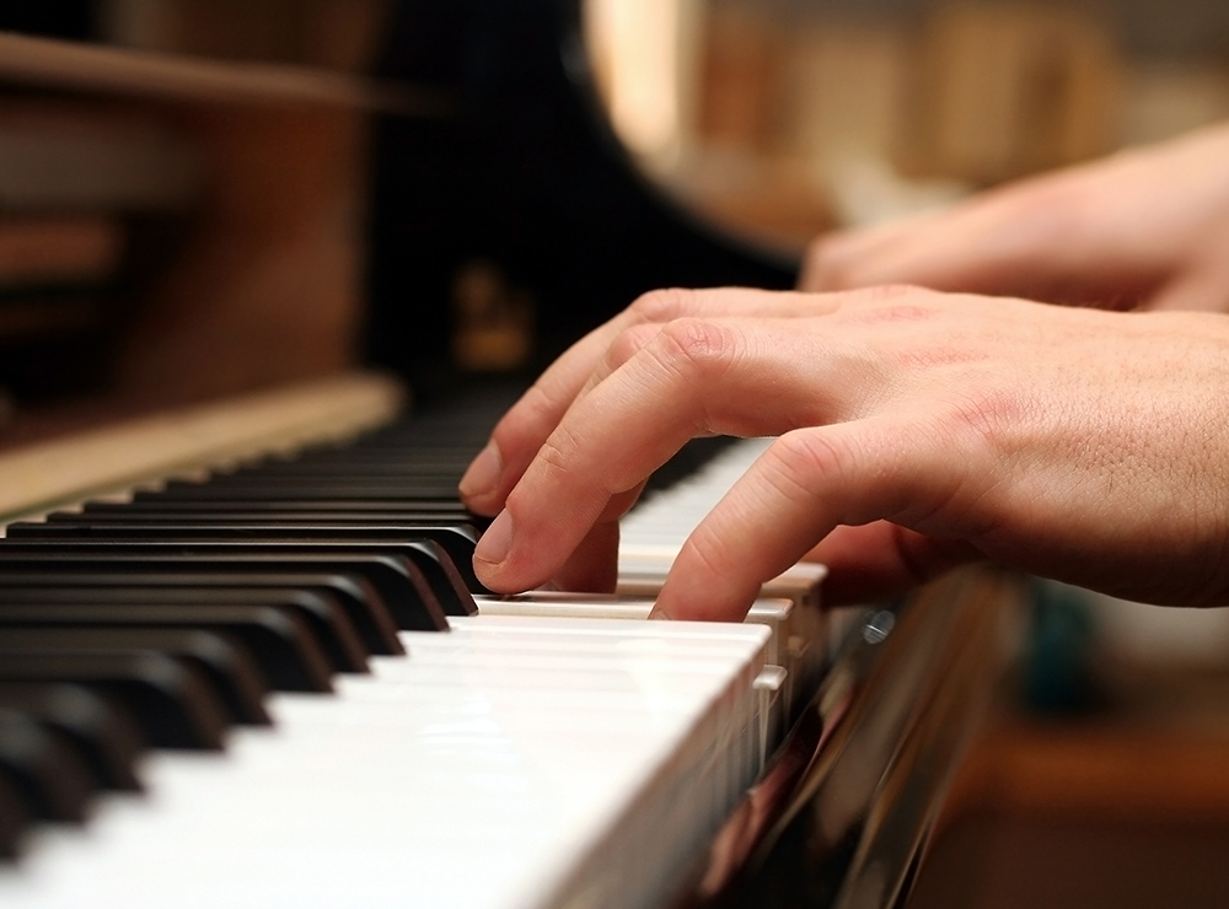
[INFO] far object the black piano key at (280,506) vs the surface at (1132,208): The surface at (1132,208).
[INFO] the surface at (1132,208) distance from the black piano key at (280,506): 29 centimeters.
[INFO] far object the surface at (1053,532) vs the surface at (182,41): The surface at (182,41).
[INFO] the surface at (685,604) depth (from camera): 43 centimeters.
